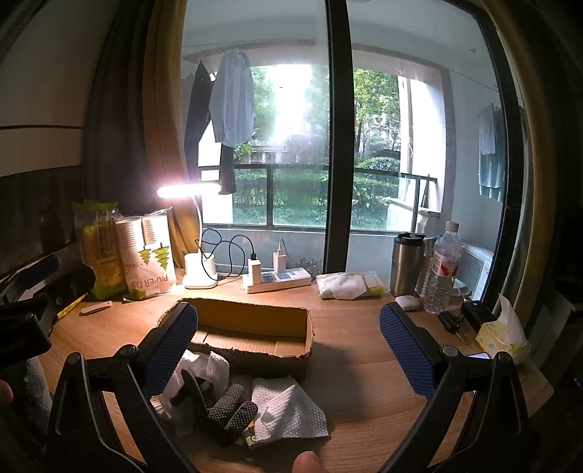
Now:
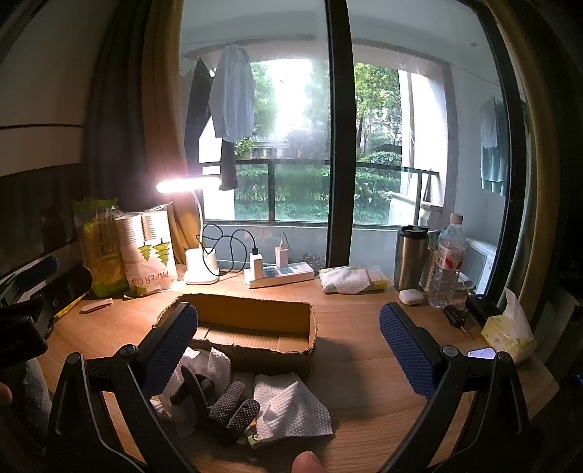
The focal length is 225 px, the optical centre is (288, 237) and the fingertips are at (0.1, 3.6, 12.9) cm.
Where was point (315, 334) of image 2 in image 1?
[311, 339]
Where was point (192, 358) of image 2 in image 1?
[192, 361]
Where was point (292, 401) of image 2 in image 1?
[289, 403]
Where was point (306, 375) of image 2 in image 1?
[303, 378]
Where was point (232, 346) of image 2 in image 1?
[230, 350]
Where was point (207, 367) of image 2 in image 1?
[206, 370]
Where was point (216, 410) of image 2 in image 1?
[215, 411]
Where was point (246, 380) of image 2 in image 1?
[244, 382]
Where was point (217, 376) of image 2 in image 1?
[216, 379]
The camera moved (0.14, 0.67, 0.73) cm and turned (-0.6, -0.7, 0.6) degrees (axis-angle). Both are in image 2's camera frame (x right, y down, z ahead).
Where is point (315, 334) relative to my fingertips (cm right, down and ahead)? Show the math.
Match in image 1: (311, 339)
Lens distortion: small
Without the rotation = (311, 339) rotated by (0.6, 0.7, -0.6) degrees = (315, 336)
Shift in y = 336 - 334 = 2 px, too small to triangulate
Depth ≈ 30.7 cm
Right of the camera ≈ 4.0 cm
Down from the camera ≈ 14.3 cm
From the fingertips = (right, down, depth) - fingertips = (4.0, 14.3, 30.7) - (0.1, 3.6, 12.9) = (3.9, 10.7, 17.8) cm
Between the fingers? no
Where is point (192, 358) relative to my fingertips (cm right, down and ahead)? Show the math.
Match in image 1: (192, 361)
Lens distortion: too large to triangulate
Depth ≈ 24.6 cm
Right of the camera ≈ -12.6 cm
Down from the camera ≈ 16.0 cm
From the fingertips = (right, down, depth) - fingertips = (-12.6, 16.0, 24.6) - (0.1, 3.6, 12.9) = (-12.7, 12.4, 11.7) cm
Between the fingers? no
